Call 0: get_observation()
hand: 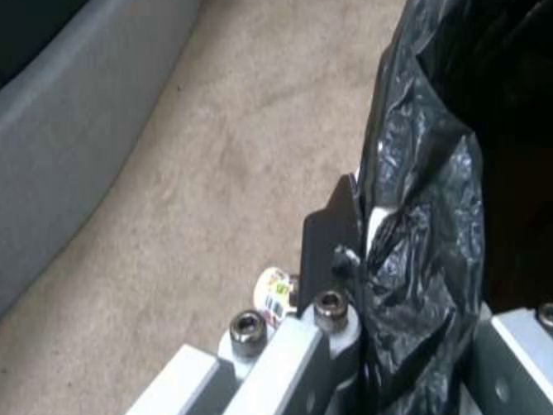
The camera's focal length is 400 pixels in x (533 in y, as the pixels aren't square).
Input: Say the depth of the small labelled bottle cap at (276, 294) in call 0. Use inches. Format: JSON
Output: {"answer_in": 18.5}
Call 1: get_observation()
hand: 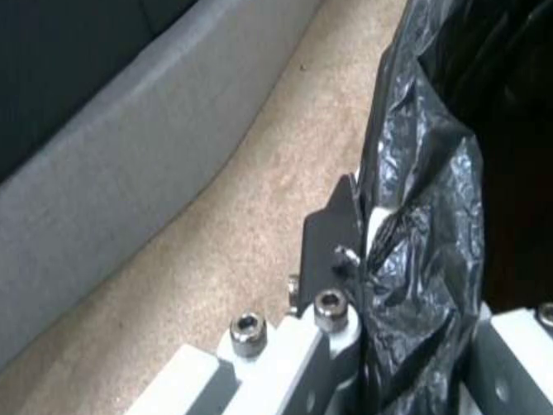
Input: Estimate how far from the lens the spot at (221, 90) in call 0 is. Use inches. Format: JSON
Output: {"answer_in": 32.2}
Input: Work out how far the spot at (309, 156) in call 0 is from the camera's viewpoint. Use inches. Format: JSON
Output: {"answer_in": 26.0}
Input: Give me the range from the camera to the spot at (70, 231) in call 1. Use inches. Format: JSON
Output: {"answer_in": 20.5}
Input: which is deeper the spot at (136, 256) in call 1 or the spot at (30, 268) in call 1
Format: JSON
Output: {"answer": "spot at (136, 256) in call 1"}
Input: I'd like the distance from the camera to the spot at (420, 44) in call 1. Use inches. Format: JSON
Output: {"answer_in": 4.6}
